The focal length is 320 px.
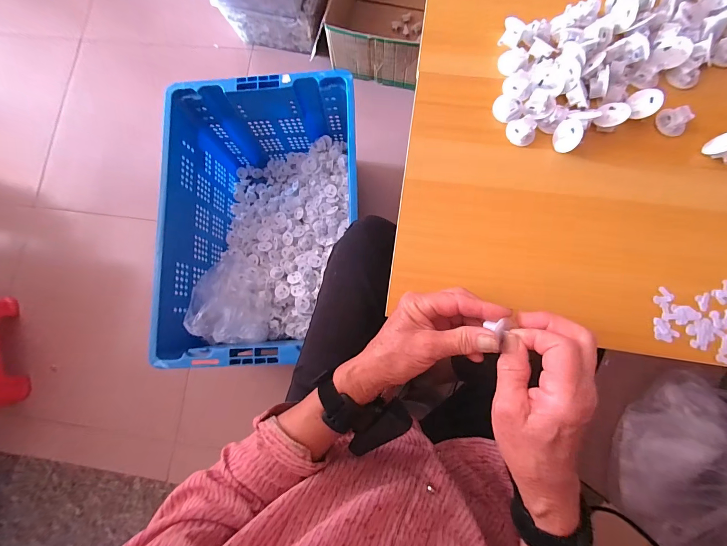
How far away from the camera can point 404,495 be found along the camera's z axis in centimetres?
31.6

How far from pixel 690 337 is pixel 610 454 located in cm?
67.9

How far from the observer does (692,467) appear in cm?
70.5

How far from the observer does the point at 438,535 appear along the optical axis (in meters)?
0.307

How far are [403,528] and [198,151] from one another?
822mm

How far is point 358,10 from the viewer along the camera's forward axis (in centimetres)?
102.9

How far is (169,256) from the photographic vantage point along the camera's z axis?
64.6cm

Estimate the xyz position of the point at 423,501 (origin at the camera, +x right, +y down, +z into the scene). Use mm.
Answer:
(59, 228, 321)

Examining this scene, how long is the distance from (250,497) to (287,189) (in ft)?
2.520

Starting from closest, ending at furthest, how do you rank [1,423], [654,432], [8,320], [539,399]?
[539,399] < [654,432] < [8,320] < [1,423]

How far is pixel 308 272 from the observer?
73.3 cm

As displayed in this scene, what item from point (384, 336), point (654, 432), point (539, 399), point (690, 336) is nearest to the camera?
point (539, 399)

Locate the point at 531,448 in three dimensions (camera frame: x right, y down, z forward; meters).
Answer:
(0.122, 0.128, 0.235)

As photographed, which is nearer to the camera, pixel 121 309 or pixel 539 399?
pixel 539 399

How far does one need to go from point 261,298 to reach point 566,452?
0.630 metres

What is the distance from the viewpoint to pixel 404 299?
0.302 metres

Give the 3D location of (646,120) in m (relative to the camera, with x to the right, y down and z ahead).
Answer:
(0.313, -0.169, 0.359)

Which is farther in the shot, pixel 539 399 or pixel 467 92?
pixel 467 92

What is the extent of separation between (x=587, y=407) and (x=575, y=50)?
37.0 cm

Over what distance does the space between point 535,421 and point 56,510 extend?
4.321ft

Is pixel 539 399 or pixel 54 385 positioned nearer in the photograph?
pixel 539 399

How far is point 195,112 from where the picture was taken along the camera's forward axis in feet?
2.347

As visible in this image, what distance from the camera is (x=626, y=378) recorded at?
82.6 cm
